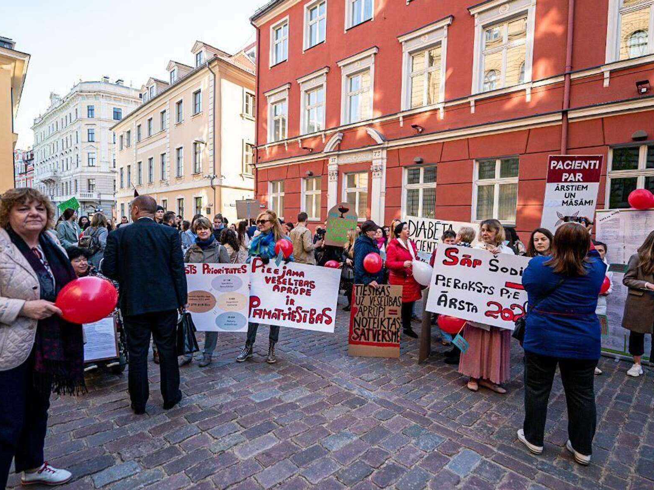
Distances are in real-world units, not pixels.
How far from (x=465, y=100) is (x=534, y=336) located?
380 inches

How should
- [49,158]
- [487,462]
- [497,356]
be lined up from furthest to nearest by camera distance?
1. [49,158]
2. [497,356]
3. [487,462]

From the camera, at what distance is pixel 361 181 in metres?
14.4

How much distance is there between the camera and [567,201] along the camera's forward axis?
5.71 m

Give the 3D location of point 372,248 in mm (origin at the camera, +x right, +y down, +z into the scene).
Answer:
(644, 47, 5476)

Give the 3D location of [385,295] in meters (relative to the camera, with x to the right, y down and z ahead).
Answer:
(0.77, 0.67, 5.14)

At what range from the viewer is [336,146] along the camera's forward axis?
48.7 ft

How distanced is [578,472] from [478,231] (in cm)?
608

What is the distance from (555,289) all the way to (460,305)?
63.3 inches

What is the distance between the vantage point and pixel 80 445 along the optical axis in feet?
9.91

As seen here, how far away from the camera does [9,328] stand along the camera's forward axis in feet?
6.87

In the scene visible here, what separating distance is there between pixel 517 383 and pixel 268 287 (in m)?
3.14

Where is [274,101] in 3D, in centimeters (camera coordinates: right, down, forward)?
(-245, -668, 1816)

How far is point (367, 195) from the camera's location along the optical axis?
555 inches

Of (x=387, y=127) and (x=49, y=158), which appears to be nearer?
(x=387, y=127)

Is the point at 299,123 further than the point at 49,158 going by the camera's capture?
No

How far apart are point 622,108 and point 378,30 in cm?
810

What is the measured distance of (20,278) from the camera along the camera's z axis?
215cm

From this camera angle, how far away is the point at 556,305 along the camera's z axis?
2.84 metres

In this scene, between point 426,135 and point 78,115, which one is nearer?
point 426,135

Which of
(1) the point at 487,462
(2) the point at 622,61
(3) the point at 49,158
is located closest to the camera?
(1) the point at 487,462

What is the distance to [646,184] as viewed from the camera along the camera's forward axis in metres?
8.42

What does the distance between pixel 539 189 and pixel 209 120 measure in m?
19.6
